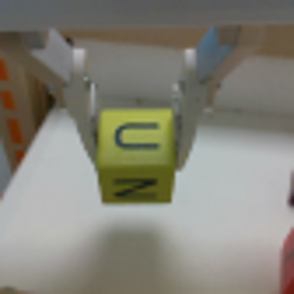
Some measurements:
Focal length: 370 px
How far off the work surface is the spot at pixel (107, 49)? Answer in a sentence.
Its height is 0.048 meters.
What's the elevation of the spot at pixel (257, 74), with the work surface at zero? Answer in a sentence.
It's 0.039 meters up.
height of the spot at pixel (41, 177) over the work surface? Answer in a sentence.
Its height is 0.000 meters.
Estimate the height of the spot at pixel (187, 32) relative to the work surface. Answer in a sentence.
Its height is 0.081 meters.
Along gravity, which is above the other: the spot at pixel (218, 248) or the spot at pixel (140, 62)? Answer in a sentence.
It's the spot at pixel (140, 62).
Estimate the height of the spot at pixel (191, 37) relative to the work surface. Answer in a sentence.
Its height is 0.078 meters.
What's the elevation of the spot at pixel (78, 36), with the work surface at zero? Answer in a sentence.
Its height is 0.070 meters.
